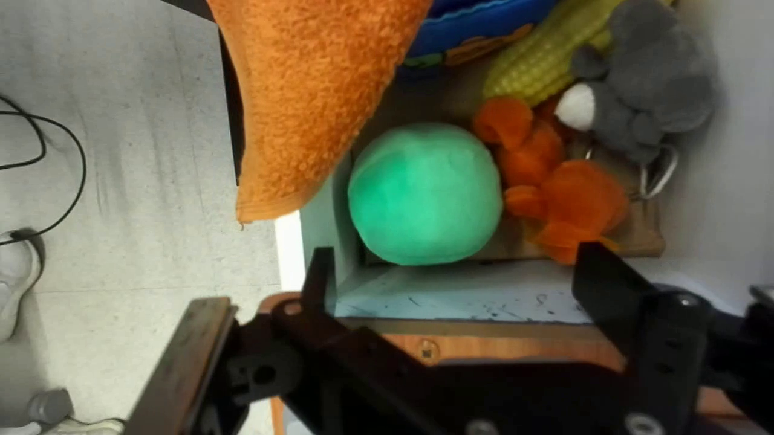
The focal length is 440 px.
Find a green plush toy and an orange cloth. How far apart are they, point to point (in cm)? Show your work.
Green plush toy: pixel (426, 193), depth ≈ 17.6 cm
Orange cloth: pixel (315, 102), depth ≈ 13.2 cm
Gap in the image plane ≈ 4.4 cm
Depth gap = 17.6 − 13.2 = 4.4 cm
Distance = √(gap in the image plane² + depth gap²) = √(4.4² + 4.4²) = 6.2 cm
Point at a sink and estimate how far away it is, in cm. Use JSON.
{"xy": [447, 295], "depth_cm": 18.2}
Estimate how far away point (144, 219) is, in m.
0.861
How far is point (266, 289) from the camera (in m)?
0.828
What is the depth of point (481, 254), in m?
0.226
